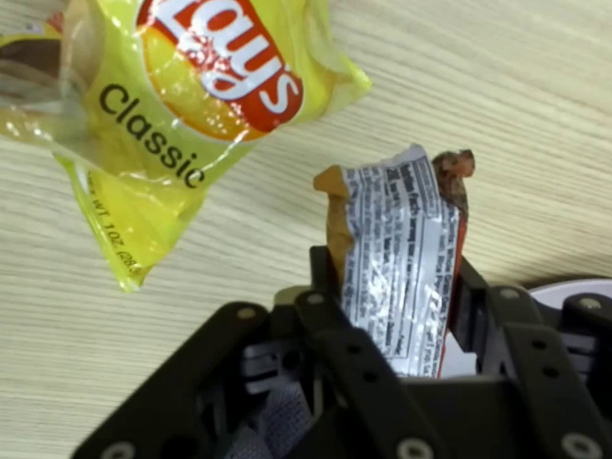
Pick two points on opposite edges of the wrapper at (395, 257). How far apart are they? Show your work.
Physical size ≈ 3.8 cm
Edge pixels: (329, 249), (458, 265)
Apparent size = √((458 - 329)² + (265 - 249)²) = 130 px
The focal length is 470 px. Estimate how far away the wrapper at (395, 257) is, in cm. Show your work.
Depth = focal length × physical size / apparent size = 470 × 3.8 / 130 = 13.7 cm
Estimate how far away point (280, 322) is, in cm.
12.4
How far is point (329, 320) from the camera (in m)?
0.116
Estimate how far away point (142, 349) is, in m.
0.273
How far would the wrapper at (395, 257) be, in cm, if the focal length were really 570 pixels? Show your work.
Depth = focal length × physical size / apparent size = 570 × 3.8 / 130 = 16.7 cm
